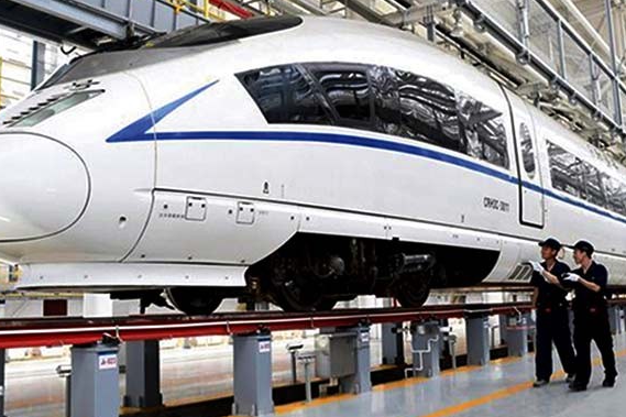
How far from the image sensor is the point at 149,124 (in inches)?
153

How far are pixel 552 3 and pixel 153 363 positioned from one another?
45.9ft

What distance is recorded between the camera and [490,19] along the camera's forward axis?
8.80m

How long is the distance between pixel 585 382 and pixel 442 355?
10.0ft

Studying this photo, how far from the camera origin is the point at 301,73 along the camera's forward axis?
4700mm

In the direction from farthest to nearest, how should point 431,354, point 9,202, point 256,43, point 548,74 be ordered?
point 548,74 > point 431,354 > point 256,43 > point 9,202

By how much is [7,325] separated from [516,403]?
3.32 metres

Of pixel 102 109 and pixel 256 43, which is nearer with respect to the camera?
pixel 102 109

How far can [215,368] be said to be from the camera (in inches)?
373

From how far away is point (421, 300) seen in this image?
6.70 meters

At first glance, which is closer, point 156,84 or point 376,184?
point 156,84

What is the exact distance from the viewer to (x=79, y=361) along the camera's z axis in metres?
3.81

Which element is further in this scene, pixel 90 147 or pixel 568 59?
pixel 568 59

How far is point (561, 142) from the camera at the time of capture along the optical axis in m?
8.77

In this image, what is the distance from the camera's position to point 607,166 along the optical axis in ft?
36.3

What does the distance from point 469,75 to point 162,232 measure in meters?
3.72

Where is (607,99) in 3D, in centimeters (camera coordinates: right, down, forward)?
(668, -247, 1593)

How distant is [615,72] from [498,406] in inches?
419

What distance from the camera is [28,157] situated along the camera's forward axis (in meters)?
3.58

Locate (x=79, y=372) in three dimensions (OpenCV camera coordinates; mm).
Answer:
(-1216, 856, 3808)

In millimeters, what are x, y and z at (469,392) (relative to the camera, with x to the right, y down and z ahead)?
(1204, 1414, 5484)

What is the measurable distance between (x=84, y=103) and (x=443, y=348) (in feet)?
19.3

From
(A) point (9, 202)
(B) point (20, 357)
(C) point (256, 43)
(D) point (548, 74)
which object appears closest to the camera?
(A) point (9, 202)
